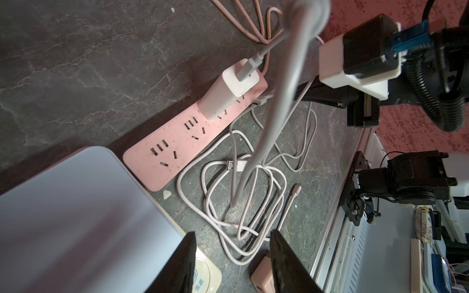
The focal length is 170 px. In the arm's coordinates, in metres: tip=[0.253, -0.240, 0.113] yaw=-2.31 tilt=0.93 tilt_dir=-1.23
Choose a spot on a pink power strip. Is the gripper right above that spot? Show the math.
Pink power strip: pixel (162, 154)
Going straight down, the gripper lands at: (180, 222)
Offset right in the picture ≈ -0.032 m
Offset up in the picture ≈ 0.060 m
Picture right, in the arm's axes = (cos(yaw), sin(yaw)) = (cos(-2.31), sin(-2.31)) = (-0.674, -0.739)
Picture up, in the arm's axes = (-sin(yaw), cos(yaw)) = (0.739, -0.674)
Move = offset right × picture right + offset up × picture up = -0.032 × (-0.674, -0.739) + 0.060 × (0.739, -0.674) = (0.066, -0.017) m
New position = tip + move = (0.253, -0.240) + (0.066, -0.017) = (0.319, -0.257) m
Length of the move = √(0.066² + (-0.017)²) = 0.068 m
Lined up (within 0.02 m)? 0.068 ≥ 0.02, so no
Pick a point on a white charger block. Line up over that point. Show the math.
White charger block: pixel (228, 88)
Going straight down, the gripper lands at: (180, 222)
Offset right in the picture ≈ 0.008 m
Offset up in the picture ≈ 0.109 m
Picture right, in the arm's axes = (cos(yaw), sin(yaw)) = (cos(-2.31), sin(-2.31)) = (-0.674, -0.739)
Picture up, in the arm's axes = (-sin(yaw), cos(yaw)) = (0.739, -0.674)
Move = offset right × picture right + offset up × picture up = 0.008 × (-0.674, -0.739) + 0.109 × (0.739, -0.674) = (0.075, -0.079) m
New position = tip + move = (0.253, -0.240) + (0.075, -0.079) = (0.328, -0.319) m
Length of the move = √(0.075² + (-0.079)²) = 0.109 m
Lined up already (within 0.02 m)? 0.109 ≥ 0.02, so no
